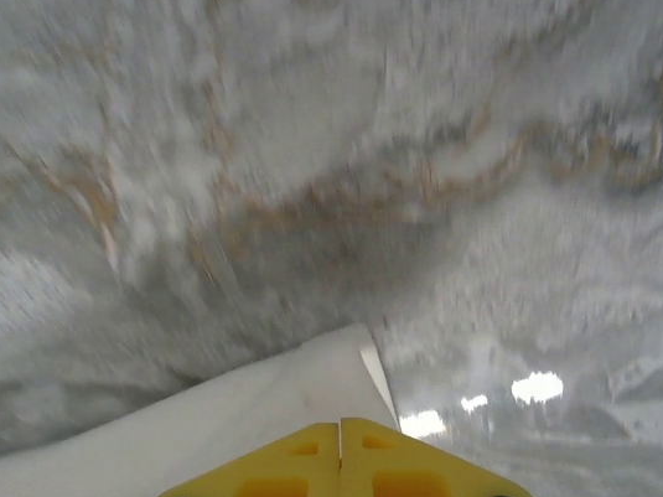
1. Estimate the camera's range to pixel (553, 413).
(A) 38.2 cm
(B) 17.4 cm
B
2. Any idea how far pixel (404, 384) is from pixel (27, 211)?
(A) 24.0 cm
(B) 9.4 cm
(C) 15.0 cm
C
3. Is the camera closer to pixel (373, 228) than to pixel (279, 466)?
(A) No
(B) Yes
A
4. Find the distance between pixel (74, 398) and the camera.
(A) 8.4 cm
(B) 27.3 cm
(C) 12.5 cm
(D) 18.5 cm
D
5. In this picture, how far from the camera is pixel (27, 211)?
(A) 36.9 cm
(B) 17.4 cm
B
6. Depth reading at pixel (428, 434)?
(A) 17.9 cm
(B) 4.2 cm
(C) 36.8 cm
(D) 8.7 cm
A
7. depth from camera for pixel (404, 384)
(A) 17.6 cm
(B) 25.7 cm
A
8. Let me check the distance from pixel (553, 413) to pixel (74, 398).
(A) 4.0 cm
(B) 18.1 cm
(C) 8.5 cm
B
